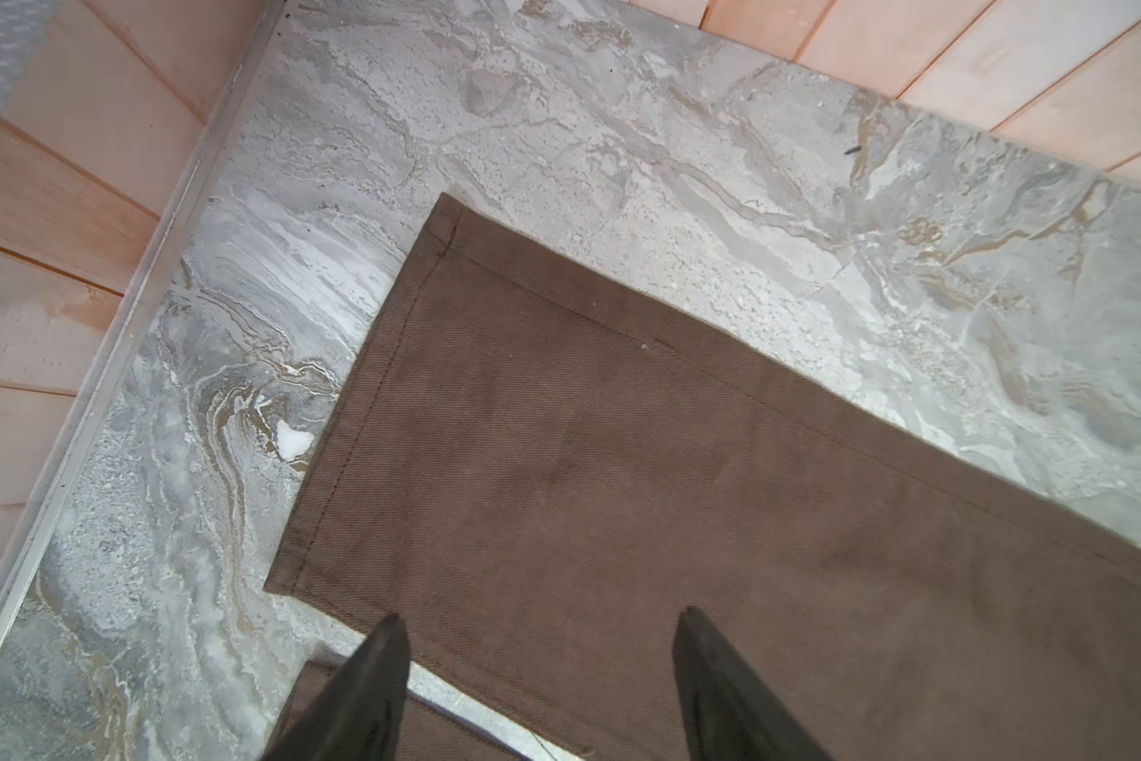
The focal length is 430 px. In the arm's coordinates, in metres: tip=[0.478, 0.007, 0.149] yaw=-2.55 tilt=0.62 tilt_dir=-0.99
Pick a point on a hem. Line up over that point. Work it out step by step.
Hem: pixel (352, 422)
Going straight down, the gripper lands at: (533, 536)
Error right in the picture ≈ -0.100 m
Error up in the picture ≈ 0.057 m
Picture right, in the arm's axes = (cos(yaw), sin(yaw)) = (cos(-2.55), sin(-2.55)) = (-0.830, -0.558)
Picture up, in the arm's axes = (-sin(yaw), cos(yaw)) = (0.558, -0.830)
Move = error right * picture right + error up * picture up = -0.100 * (-0.830, -0.558) + 0.057 * (0.558, -0.830) = (0.115, 0.008) m
Target = tip + move = (0.478, 0.007) + (0.115, 0.008) = (0.593, 0.015) m
Length of the move = sqrt(0.115^2 + 0.008^2) = 0.115 m
Lined up to begin with (within 0.02 m)? 0.115 >= 0.02, so no
